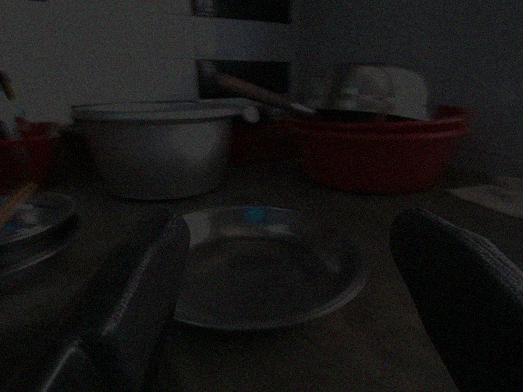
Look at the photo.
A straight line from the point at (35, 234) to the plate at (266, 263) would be 19 cm long.
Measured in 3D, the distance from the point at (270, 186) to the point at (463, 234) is 46 cm.
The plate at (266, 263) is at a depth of 30 cm.
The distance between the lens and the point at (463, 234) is 8 cm.
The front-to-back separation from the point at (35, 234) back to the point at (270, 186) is 26 cm.
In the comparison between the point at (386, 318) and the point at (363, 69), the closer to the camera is the point at (386, 318).
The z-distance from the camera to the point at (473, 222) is 38 cm.
